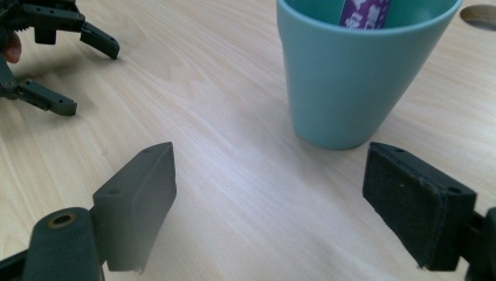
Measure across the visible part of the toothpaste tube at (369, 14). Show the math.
Physical size ≈ 2.2 cm
Edge pixels: (342, 14), (385, 14)
Size in pixels = 385 − 342 = 43 px
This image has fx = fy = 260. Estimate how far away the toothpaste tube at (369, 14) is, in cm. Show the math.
Distance = focal length × physical size ÷ size in pixels = 260 × 2.2 ÷ 43 = 13.3 cm
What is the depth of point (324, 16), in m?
0.179
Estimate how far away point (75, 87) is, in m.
0.269
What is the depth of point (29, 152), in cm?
21.9
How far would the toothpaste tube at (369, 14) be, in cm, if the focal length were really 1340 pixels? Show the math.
Distance = focal length × physical size ÷ size in pixels = 1340 × 2.2 ÷ 43 = 68.6 cm
